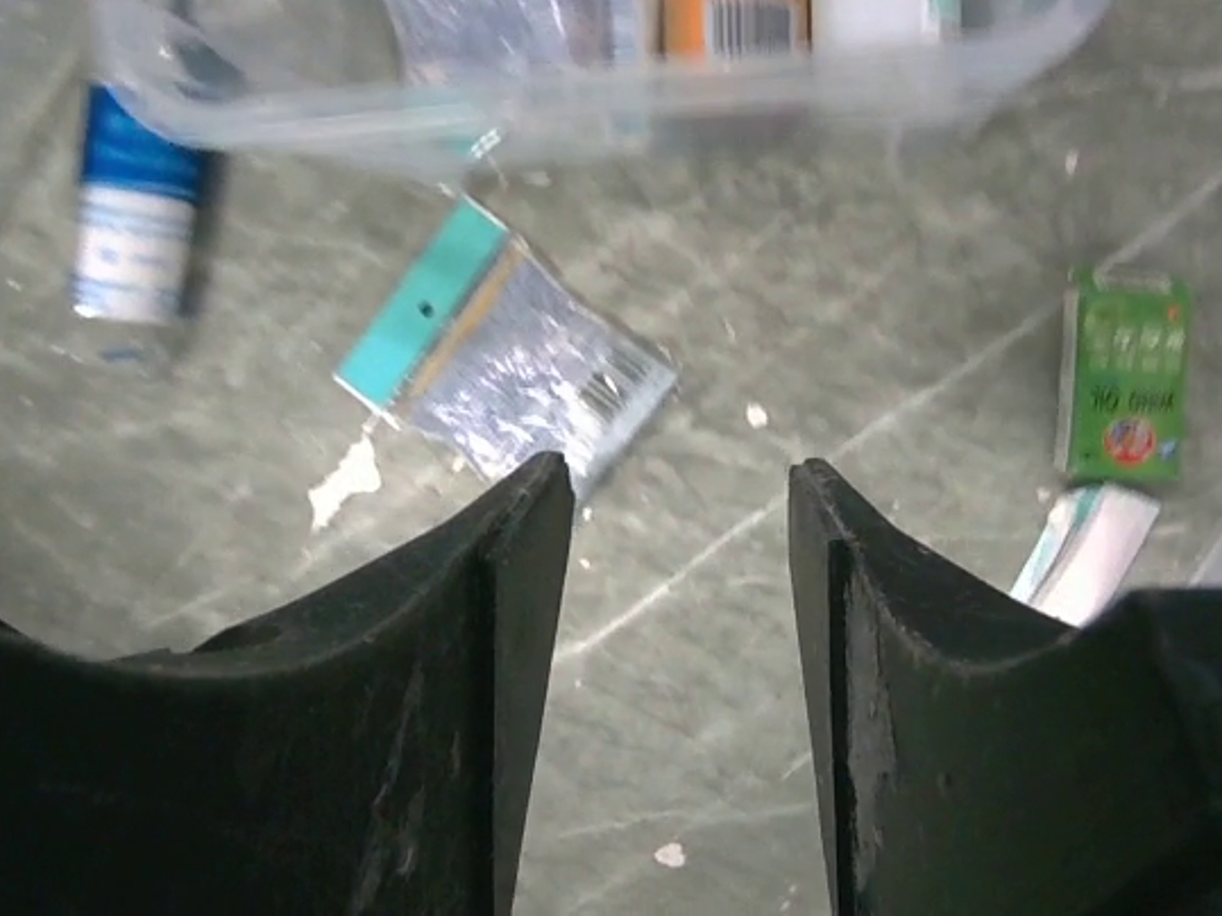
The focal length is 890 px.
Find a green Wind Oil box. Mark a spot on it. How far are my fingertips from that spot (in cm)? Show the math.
Where the fingertips would meet: at (694, 466), depth ~ 14.9 cm
Green Wind Oil box: at (1127, 316), depth ~ 26.6 cm
Forward = object depth - fingertip depth = 26.6 - 14.9 = 11.7 cm
Right of the fingertips ~ 12.7 cm
Down from the fingertips ~ -3.2 cm
Straight-line distance = sqrt(forward**2 + right**2 + down**2) = sqrt(11.7**2 + 12.7**2 + (-3.2)**2) = 17.6 cm
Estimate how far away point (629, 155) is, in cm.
30.3
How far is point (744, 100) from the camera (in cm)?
18.2
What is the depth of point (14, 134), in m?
0.33
